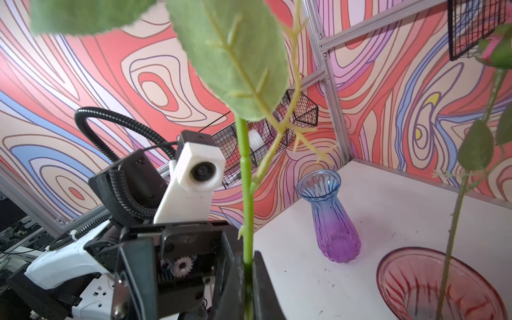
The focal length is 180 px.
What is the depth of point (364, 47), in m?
0.549
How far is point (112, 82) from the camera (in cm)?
51.0
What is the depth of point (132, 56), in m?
0.511
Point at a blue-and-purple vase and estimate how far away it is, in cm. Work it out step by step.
Location: (332, 216)
Opposite edges: (313, 171), (349, 261)
Size in pixels = √((349 - 313)² + (261 - 171)²) = 97 px
Physical size ≈ 23.4 cm
Depth = focal length · physical size / size in pixels = 180 · 23.4 / 97 = 43.4 cm
